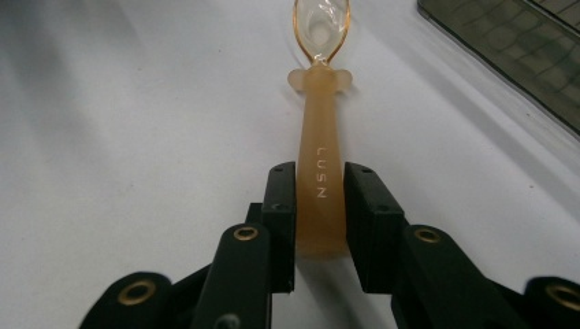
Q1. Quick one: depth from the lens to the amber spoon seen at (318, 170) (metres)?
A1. about 0.086 m

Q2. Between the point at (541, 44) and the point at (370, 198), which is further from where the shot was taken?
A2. the point at (541, 44)

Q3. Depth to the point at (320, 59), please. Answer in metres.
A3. about 0.130 m

